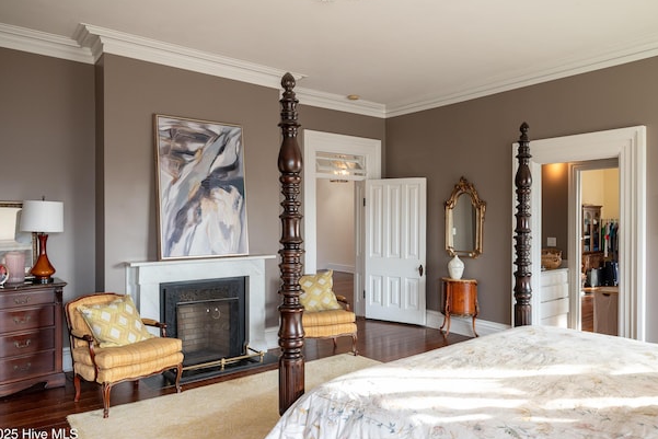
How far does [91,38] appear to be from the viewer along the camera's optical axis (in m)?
4.13

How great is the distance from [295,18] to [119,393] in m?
3.34

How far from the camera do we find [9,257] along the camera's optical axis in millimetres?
3908

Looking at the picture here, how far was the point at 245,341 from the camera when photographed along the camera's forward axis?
15.9 ft

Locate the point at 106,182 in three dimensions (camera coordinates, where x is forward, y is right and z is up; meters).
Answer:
(4.19, -1.97, 0.33)

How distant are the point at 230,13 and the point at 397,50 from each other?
1.64 meters

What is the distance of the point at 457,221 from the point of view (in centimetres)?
594

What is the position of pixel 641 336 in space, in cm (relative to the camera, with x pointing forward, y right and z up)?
(424, 280, -105)

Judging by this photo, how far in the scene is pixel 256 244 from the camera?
5.12 metres

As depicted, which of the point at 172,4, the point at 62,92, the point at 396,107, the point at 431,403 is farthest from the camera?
the point at 396,107

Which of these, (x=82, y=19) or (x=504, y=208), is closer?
(x=82, y=19)

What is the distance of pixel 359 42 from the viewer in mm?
4309

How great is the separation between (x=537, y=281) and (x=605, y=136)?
1698 mm

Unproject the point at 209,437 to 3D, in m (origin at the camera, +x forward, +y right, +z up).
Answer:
(3.02, -0.76, -1.40)

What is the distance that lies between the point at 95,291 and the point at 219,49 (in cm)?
257

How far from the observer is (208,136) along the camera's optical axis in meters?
4.71

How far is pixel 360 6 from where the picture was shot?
11.7ft

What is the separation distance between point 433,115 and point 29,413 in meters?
5.29

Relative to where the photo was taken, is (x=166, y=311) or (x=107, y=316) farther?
(x=166, y=311)

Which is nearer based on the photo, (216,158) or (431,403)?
(431,403)

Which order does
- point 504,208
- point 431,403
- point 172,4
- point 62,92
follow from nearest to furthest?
point 431,403
point 172,4
point 62,92
point 504,208

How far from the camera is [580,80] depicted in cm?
474

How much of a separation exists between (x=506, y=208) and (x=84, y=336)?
14.4 feet
